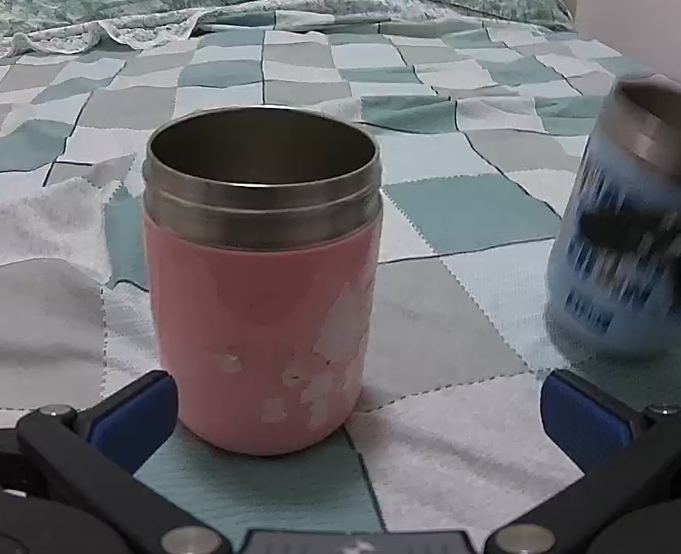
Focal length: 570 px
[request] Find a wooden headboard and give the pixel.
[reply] not in this picture
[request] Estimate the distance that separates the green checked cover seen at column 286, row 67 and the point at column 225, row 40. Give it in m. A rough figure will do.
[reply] 0.18 m
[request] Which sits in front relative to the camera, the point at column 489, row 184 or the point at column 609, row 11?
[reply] the point at column 489, row 184
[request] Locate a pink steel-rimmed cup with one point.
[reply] column 259, row 291
